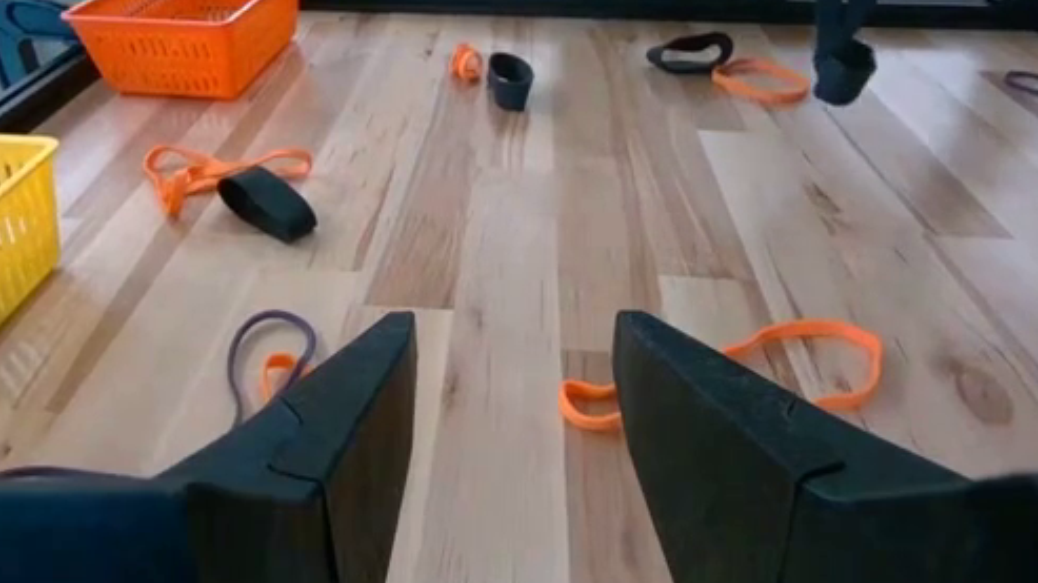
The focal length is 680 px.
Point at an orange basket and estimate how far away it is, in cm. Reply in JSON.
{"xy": [184, 32], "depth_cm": 42.2}
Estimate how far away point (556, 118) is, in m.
0.429
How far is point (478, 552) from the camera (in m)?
0.199
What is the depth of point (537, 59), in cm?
51.2
